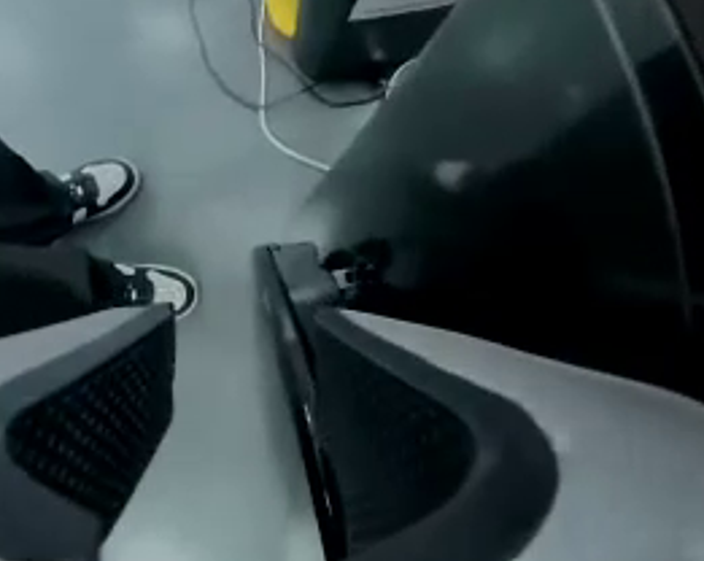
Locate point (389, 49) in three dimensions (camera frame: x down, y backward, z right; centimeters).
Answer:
(-39.5, -65.3, 8.4)

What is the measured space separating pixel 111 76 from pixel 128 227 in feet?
1.03

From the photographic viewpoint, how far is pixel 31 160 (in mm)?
610

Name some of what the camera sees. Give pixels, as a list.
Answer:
- washing machine (675, 60)

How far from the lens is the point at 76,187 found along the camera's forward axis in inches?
22.51

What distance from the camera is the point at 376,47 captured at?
62.4 cm

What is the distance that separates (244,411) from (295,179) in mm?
428

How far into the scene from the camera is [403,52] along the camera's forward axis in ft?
2.23

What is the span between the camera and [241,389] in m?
0.74

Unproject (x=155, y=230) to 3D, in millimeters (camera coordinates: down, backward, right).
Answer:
(-73, -684, -350)

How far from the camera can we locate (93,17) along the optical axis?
0.61 m

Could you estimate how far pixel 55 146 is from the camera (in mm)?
621

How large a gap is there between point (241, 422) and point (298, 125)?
0.55 meters

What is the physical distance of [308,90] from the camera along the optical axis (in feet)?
2.41

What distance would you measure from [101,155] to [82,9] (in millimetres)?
354
